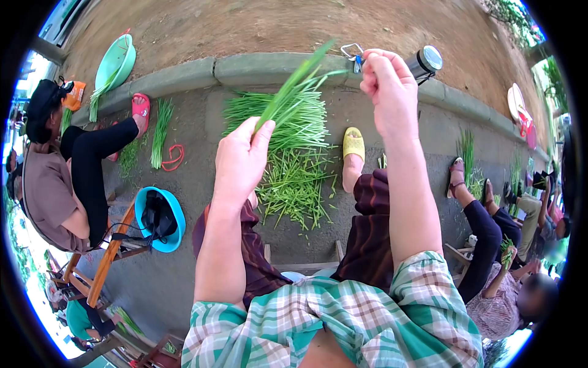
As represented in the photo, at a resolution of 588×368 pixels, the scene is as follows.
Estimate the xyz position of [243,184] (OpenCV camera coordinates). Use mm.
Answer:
(-59, 12, 231)

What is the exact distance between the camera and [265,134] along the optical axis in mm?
263

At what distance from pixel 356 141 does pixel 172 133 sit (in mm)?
843

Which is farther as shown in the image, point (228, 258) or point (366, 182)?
point (366, 182)

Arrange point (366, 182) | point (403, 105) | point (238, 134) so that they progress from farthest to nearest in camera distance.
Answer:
point (366, 182) > point (238, 134) > point (403, 105)

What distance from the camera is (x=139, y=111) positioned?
0.661 meters

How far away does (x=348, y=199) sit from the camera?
0.779 m

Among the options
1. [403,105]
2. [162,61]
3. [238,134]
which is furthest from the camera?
[162,61]

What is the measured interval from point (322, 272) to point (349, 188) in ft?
1.134

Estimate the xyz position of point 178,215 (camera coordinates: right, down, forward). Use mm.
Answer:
(-496, 178, 713)

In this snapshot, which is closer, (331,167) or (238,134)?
(238,134)

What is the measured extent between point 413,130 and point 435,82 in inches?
29.41

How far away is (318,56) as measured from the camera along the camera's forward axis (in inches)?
9.92

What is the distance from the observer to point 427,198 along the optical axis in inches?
8.52

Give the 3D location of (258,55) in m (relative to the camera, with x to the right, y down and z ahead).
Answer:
(-0.119, -0.442, 0.588)

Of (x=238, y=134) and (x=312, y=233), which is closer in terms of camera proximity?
(x=238, y=134)

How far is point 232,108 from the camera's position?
0.727 meters

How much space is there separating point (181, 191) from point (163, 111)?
418 mm

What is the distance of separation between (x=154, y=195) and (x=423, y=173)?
96.9 centimetres

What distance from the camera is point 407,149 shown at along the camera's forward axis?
203 millimetres

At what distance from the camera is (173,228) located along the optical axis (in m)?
0.769

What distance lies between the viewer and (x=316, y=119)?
0.723 meters

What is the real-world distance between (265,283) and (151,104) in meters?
0.988
